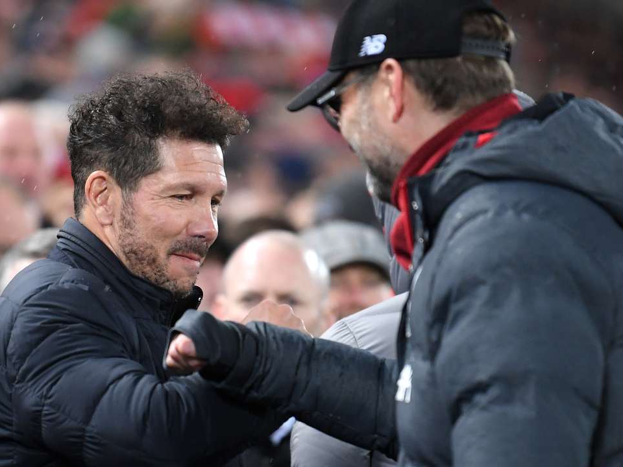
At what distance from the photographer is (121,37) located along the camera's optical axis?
25.7m

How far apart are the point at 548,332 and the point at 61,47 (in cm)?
2024

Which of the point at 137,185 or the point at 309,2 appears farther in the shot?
the point at 309,2

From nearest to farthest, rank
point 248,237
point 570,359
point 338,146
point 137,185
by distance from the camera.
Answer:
point 570,359, point 137,185, point 248,237, point 338,146

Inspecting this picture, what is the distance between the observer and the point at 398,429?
4764 millimetres

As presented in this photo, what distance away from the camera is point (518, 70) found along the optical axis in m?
30.6

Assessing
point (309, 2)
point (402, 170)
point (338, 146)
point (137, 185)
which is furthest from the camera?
point (309, 2)

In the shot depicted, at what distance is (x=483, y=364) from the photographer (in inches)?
164

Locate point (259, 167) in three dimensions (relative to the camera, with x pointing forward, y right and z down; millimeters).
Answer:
(23715, -522, -664)

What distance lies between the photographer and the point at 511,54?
17.9ft

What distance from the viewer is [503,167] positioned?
4492mm

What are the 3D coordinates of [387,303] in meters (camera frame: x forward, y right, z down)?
(6.45, 0.21, 0.19)

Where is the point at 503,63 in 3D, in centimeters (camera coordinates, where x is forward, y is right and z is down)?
(510, 41, -36)

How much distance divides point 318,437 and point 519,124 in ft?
5.59

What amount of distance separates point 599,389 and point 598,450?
214 mm

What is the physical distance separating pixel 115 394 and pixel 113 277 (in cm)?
74

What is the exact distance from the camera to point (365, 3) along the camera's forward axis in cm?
529

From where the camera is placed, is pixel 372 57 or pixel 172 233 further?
pixel 172 233

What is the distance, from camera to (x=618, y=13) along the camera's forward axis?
3410 centimetres

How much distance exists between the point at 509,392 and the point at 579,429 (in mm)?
153

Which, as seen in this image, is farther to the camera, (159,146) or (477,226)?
(159,146)

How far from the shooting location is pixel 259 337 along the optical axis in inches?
207

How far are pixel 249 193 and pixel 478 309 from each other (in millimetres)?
17572
